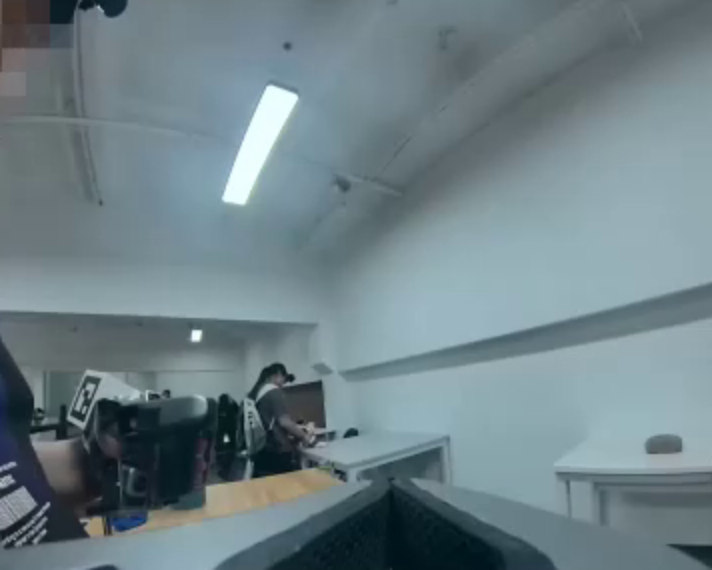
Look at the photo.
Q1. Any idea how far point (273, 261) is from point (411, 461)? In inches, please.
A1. 118.8

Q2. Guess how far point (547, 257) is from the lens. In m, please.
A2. 1.771

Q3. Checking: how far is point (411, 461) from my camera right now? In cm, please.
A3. 271.6

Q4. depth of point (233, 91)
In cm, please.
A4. 213.5

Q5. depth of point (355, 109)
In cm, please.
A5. 237.7

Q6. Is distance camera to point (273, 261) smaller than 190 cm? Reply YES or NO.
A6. NO

